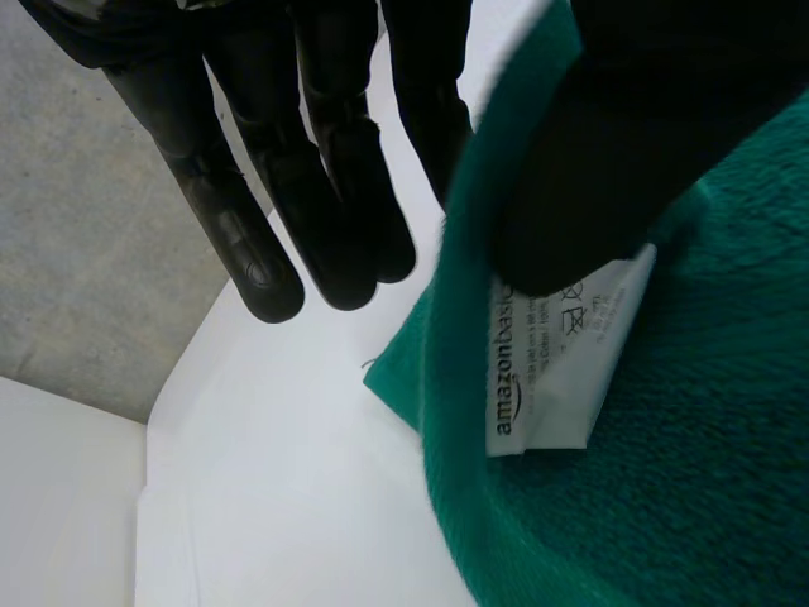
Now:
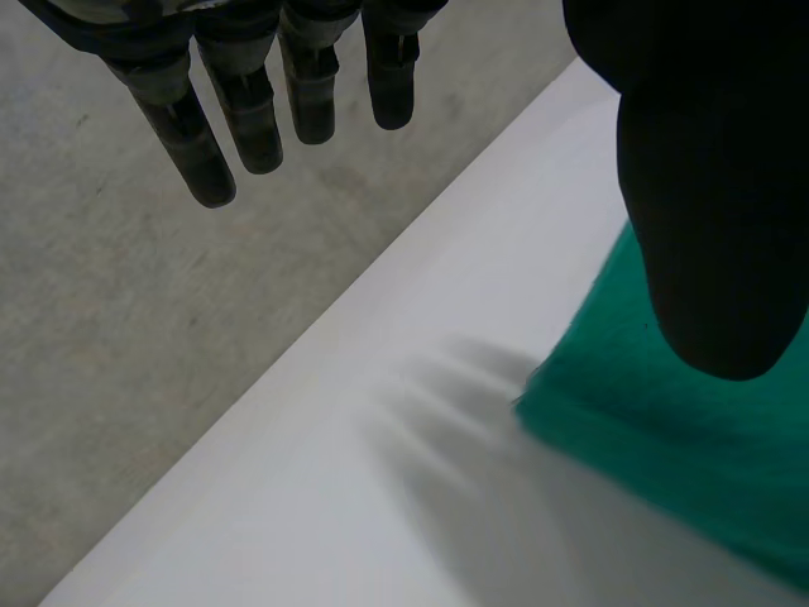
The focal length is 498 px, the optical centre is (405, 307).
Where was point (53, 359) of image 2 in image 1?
[99, 171]
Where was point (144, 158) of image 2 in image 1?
out of view
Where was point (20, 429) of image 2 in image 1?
[91, 244]
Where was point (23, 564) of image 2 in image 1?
[133, 366]
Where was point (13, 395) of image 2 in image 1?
[73, 212]
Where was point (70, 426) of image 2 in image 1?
[134, 237]
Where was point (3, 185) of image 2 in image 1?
out of view
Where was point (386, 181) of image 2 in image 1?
out of view
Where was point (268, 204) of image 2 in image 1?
out of view
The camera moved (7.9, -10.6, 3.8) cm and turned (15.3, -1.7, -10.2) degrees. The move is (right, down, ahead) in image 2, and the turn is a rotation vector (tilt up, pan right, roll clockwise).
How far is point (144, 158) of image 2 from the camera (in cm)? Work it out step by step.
Same point in image 1: out of view, so can't triangulate
Depth ≈ 52.0 cm
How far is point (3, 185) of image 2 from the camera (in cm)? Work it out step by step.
Same point in image 1: out of view, so can't triangulate
Depth ≈ 47.6 cm
